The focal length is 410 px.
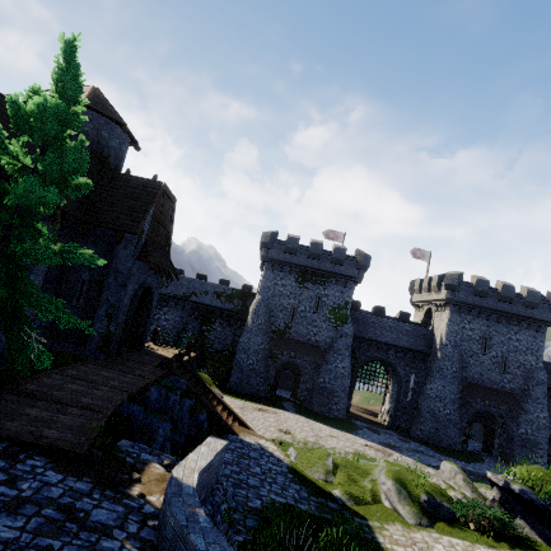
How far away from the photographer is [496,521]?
14.8 metres

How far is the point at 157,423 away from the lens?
1248 centimetres

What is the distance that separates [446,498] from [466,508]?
0.88 meters

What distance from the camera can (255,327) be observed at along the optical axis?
43.2 m

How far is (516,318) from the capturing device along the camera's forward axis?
4528cm

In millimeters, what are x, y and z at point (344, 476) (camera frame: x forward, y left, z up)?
(17117, -2621, -7931)

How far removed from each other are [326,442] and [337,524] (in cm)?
1791

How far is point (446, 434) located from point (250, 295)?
23761mm

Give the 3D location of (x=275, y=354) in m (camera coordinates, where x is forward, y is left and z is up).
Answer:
(43.70, 0.21, -8.19)

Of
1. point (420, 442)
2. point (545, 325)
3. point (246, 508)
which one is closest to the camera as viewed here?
point (246, 508)

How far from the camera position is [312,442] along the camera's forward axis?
96.8ft

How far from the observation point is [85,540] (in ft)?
18.6

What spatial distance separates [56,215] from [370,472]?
1662 cm

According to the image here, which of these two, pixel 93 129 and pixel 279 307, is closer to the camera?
pixel 93 129

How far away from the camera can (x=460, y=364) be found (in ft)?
145

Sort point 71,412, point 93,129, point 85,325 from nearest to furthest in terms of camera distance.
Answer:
point 85,325 < point 71,412 < point 93,129

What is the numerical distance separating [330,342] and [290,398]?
810 centimetres

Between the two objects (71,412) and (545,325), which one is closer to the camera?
(71,412)

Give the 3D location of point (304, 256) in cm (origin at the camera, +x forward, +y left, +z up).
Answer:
(4434, -295, 215)

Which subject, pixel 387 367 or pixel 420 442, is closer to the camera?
pixel 420 442

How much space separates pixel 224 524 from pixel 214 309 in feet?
127

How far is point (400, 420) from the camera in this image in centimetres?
4694

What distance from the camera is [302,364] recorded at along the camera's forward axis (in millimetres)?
43735
